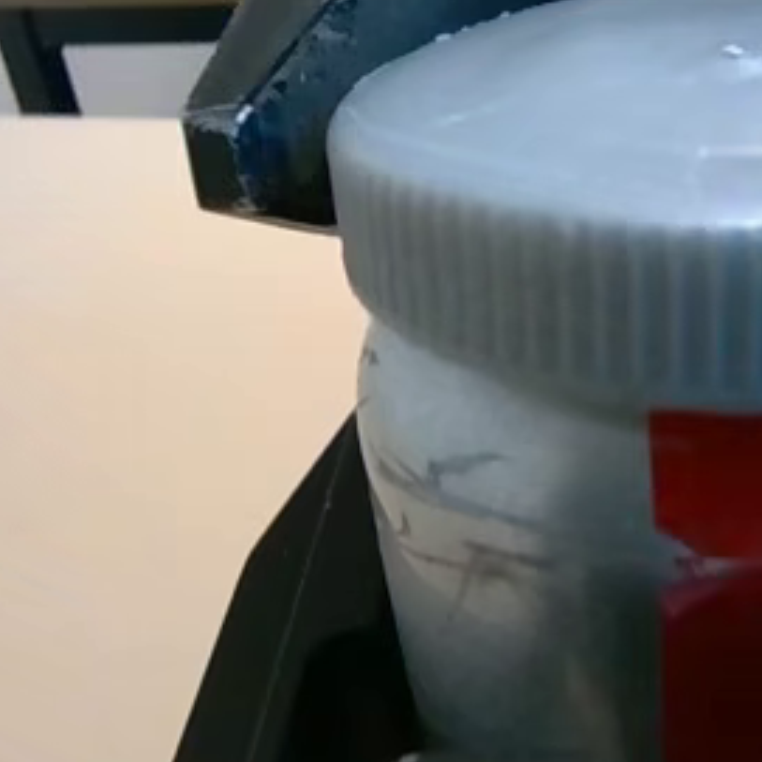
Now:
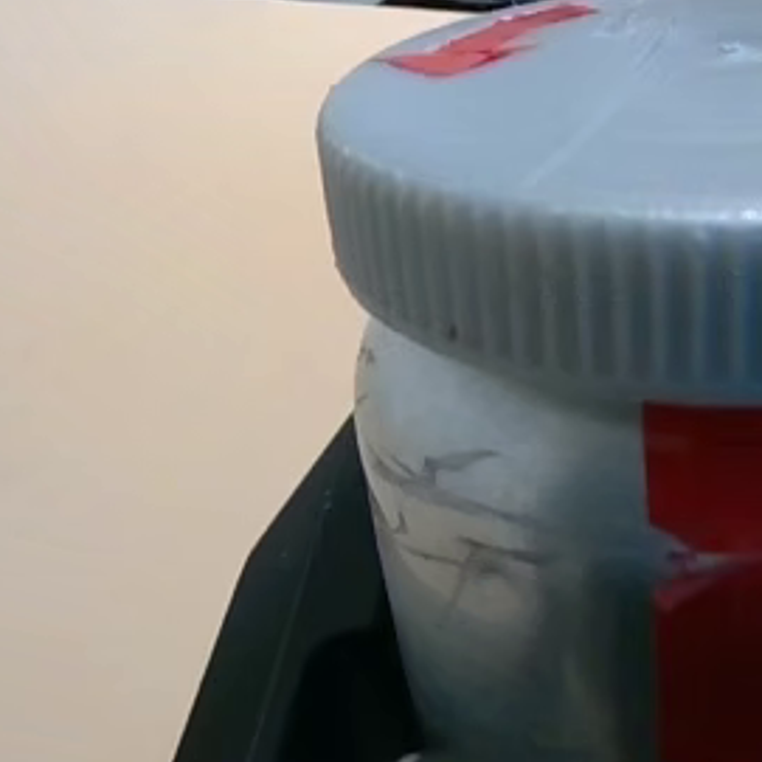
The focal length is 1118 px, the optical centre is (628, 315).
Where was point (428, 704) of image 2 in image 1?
on the gripper
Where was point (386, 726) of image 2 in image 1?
on the gripper
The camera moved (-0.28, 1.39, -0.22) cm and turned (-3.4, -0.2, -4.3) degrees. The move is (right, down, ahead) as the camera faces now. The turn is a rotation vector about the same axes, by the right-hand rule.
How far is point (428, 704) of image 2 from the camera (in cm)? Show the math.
Same point in image 1: it moves with the camera, so can't triangulate
Depth by eye: about 8.1 cm
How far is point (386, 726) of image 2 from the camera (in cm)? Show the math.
Same point in image 1: it moves with the camera, so can't triangulate
Depth by eye: about 8.3 cm
